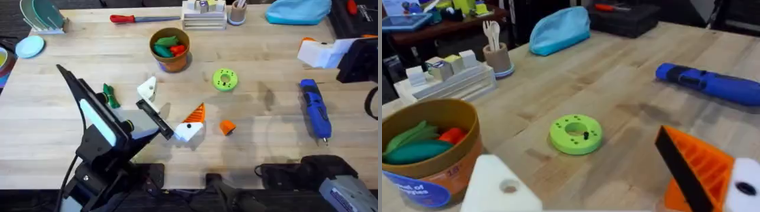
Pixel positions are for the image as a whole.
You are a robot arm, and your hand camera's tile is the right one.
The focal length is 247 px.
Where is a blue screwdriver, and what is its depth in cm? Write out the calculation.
Pixel: (709, 84)
Opposite edges: (706, 94), (711, 71)
Apparent span = √((711 − 706)² + (94 − 71)²) = 24 px
True span ≈ 4.6 cm
Distance from the camera = focal length × true span ÷ apparent span = 247 × 4.6 ÷ 24 = 47.3 cm
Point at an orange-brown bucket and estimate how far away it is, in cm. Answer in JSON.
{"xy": [427, 156], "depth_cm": 28.8}
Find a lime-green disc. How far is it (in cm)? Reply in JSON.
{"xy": [576, 133], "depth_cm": 43.5}
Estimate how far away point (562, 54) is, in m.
0.714
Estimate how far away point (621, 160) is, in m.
0.384
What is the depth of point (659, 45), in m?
0.717
